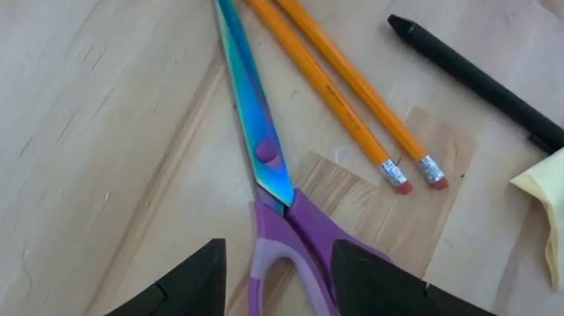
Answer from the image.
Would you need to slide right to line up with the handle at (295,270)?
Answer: yes
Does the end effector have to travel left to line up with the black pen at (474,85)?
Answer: no
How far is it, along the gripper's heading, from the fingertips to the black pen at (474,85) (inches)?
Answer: The black pen at (474,85) is 3.9 in ahead.
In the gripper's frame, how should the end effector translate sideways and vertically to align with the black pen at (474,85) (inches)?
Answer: The gripper should go 4.3 in right and 1.8 in up.
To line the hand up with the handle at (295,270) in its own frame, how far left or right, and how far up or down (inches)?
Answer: To line the gripper up with the handle at (295,270) in its own frame, it should move 0.5 in right and 1.4 in down.
